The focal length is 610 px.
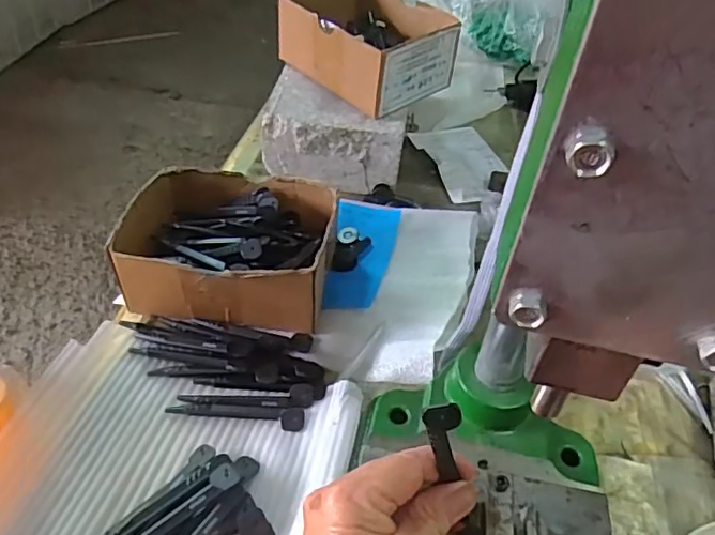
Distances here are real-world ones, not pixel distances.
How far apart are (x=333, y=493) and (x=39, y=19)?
1999 millimetres

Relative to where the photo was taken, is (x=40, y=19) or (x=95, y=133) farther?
(x=40, y=19)

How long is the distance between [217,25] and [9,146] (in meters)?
0.901

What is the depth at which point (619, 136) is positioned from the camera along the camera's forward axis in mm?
145

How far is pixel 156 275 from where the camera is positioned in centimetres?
46.5

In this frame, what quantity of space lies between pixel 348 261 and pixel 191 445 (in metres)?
0.209

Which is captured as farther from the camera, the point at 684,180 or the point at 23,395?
the point at 23,395

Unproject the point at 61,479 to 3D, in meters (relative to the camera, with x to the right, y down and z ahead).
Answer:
(-0.190, 0.136, 0.392)

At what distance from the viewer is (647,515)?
407mm

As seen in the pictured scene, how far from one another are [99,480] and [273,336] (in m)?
0.155

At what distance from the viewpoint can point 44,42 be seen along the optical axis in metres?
1.880

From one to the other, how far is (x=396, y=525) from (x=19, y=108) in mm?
1689

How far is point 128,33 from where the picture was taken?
2.041 metres

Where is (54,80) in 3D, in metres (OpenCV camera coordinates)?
(-0.860, -0.529, 1.730)

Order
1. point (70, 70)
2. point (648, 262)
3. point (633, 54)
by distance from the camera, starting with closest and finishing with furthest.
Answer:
1. point (633, 54)
2. point (648, 262)
3. point (70, 70)

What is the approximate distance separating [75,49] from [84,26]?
18.6 cm

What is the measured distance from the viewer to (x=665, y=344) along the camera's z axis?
183 mm

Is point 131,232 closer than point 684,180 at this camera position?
No

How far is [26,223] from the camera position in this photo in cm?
131.9

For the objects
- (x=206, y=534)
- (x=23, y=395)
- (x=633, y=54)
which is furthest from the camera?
(x=23, y=395)

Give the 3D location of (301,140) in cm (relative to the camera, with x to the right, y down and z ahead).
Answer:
(-5.6, -12.5, 60.4)

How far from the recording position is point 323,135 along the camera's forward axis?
1.962 feet

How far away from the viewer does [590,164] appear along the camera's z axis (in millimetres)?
148
